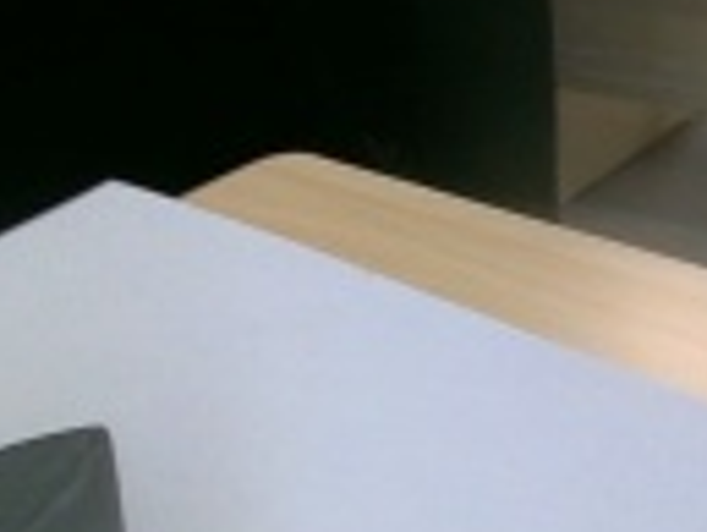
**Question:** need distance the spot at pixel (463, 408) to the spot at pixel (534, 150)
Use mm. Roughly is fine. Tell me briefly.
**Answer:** Roughly 1046 mm.

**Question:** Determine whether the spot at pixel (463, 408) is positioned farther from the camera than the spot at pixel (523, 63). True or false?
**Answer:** false

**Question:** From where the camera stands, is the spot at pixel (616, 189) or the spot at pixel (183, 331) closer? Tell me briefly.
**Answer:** The spot at pixel (183, 331), it seems.

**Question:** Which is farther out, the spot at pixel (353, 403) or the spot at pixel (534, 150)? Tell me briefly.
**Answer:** The spot at pixel (534, 150).

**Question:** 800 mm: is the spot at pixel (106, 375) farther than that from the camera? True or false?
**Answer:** false

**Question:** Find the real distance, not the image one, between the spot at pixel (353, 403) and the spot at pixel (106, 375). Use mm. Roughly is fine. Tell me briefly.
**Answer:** Estimated: 102 mm.

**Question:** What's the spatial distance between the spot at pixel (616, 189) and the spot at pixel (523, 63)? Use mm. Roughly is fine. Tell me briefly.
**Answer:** Roughly 685 mm.

